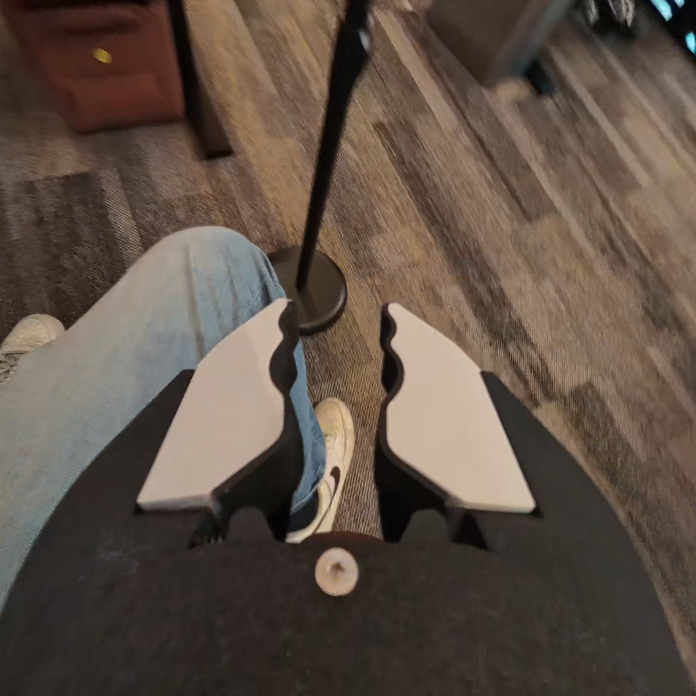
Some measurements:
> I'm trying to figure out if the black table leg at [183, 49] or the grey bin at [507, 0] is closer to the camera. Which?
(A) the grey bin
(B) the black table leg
(B)
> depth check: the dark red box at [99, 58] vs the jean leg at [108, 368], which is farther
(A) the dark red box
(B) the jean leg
(A)
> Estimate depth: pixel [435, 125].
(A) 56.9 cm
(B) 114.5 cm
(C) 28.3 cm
(B)
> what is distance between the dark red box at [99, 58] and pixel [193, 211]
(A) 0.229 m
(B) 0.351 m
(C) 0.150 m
(B)
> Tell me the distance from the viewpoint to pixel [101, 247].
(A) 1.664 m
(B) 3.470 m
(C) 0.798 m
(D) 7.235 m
(C)
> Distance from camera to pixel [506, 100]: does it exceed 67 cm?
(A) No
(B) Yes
(B)
